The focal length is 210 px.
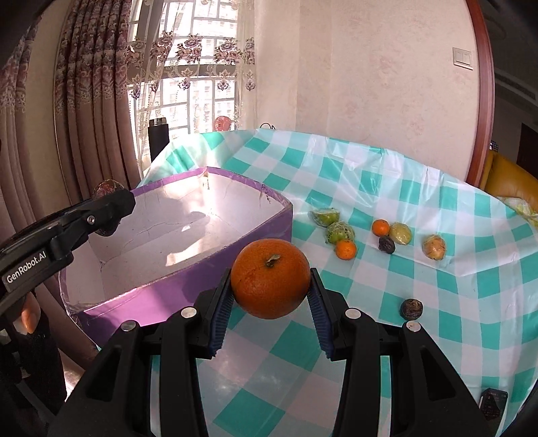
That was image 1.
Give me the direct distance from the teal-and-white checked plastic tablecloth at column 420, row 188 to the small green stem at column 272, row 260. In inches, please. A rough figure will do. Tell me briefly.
About 19 inches, straight-line.
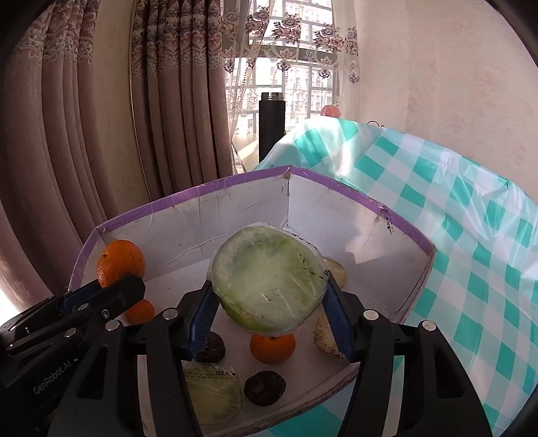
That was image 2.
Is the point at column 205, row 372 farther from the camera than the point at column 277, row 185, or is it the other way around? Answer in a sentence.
The point at column 277, row 185 lies farther out.
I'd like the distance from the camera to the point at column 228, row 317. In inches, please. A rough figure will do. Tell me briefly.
9 inches from the camera.
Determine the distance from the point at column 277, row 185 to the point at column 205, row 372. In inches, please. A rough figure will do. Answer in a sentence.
I'd say 10 inches.
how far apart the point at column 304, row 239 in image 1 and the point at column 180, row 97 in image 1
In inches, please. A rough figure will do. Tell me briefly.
Best guess: 42 inches.
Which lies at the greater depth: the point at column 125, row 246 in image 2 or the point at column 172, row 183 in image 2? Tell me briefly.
the point at column 172, row 183 in image 2
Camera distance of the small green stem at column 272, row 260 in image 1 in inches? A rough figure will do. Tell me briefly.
4 inches.
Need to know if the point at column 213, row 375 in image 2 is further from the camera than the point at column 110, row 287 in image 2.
yes
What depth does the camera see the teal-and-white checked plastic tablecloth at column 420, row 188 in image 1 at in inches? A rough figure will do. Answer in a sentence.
I'd estimate 16 inches.
